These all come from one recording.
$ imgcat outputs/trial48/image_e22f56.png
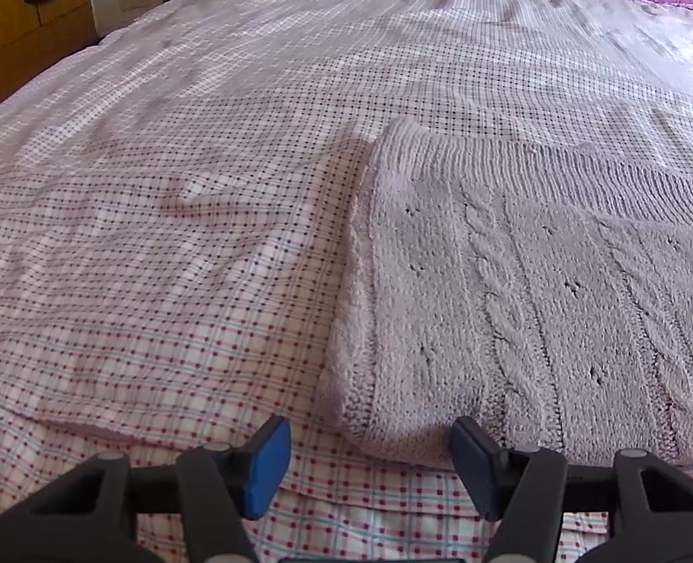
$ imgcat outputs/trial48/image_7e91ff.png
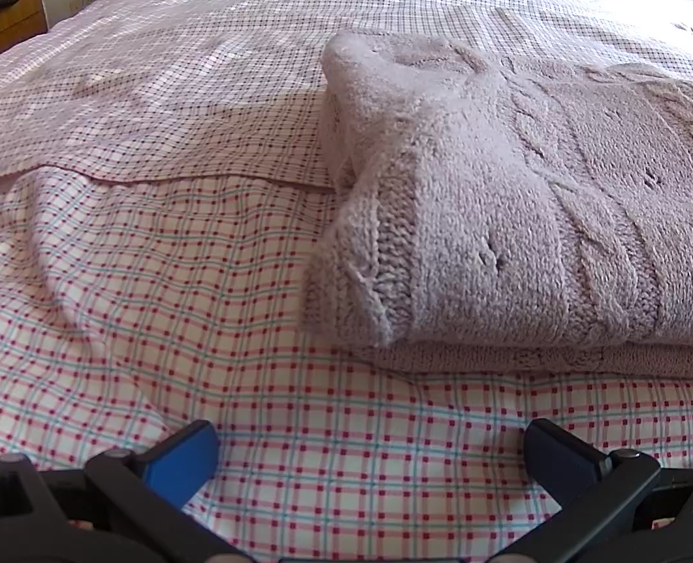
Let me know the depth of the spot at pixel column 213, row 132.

9.9 inches

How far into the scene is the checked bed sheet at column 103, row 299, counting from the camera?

6.4 inches

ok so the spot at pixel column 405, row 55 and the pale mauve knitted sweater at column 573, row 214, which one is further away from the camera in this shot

The spot at pixel column 405, row 55

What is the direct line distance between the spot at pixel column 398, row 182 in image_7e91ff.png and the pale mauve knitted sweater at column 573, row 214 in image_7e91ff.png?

1.9 inches

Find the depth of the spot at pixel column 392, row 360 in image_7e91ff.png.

5.3 inches

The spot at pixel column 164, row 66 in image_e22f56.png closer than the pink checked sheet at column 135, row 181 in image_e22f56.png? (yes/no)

No

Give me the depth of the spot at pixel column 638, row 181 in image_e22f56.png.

11.6 inches

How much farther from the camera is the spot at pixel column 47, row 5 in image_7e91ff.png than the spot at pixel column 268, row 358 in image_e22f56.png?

70.2 inches

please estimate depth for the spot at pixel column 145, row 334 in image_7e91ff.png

6.1 inches

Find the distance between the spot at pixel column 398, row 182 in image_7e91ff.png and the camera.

4.3 inches

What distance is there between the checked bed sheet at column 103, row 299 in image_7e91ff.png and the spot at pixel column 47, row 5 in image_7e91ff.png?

112.9 inches

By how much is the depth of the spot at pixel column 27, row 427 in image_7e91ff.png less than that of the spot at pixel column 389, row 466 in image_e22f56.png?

1.3 inches

